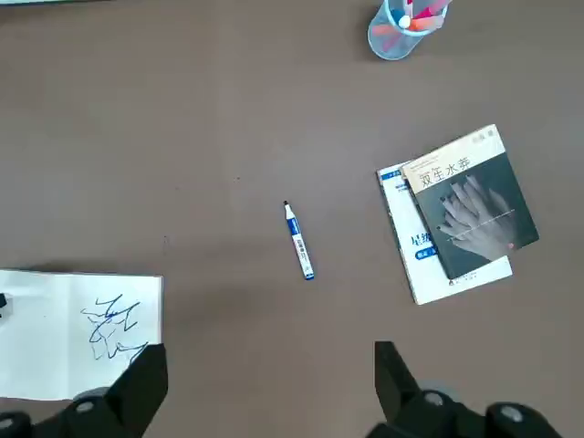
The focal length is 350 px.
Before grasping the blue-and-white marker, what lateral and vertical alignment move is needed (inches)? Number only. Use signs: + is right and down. (0.1, -0.3)
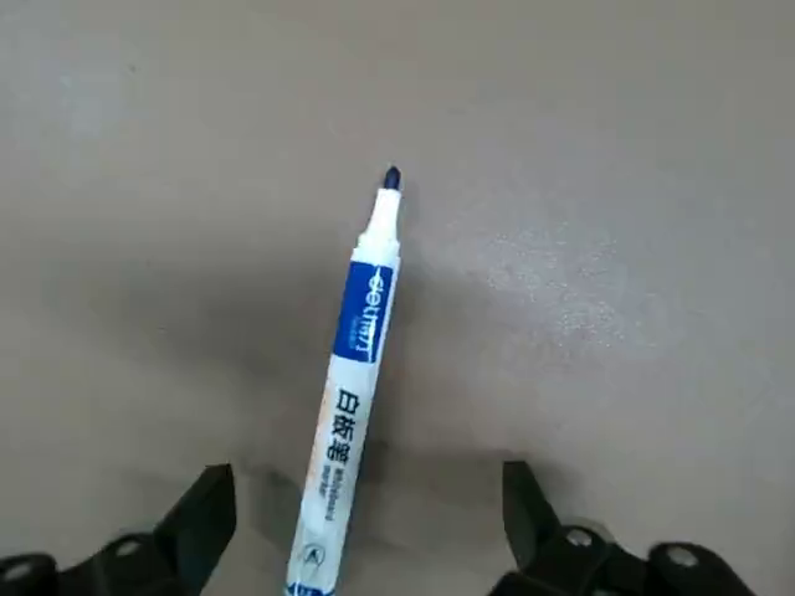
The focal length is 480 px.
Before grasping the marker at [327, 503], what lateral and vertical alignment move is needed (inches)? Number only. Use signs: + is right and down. (-0.5, 0.1)
